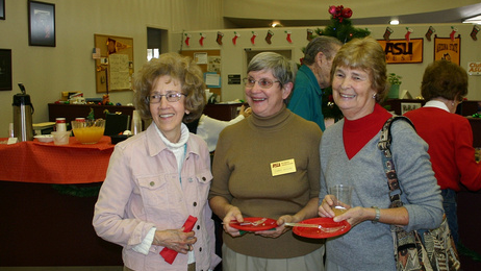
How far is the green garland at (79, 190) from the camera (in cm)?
352.0
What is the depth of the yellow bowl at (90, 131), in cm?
337.1
